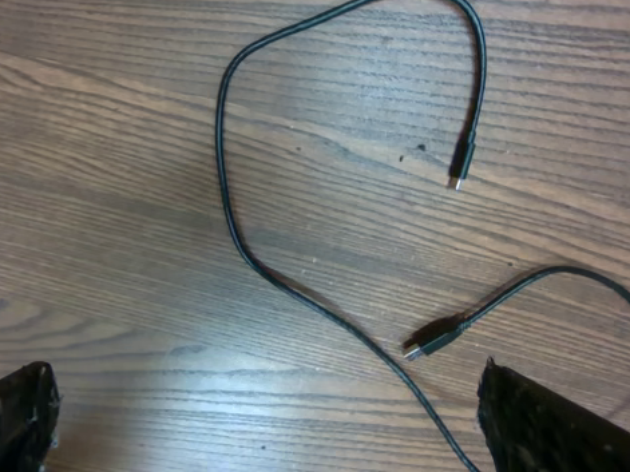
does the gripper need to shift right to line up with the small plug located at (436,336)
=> yep
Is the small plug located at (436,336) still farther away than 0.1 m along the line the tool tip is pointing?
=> yep
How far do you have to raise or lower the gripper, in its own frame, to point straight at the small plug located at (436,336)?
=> down 0.122 m
